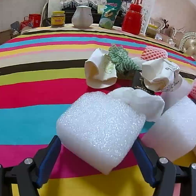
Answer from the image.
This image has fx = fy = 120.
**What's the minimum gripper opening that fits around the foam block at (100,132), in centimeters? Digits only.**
6.5

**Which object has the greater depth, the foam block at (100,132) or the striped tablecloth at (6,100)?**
striped tablecloth

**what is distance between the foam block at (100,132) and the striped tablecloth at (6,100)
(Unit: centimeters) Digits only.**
17.9

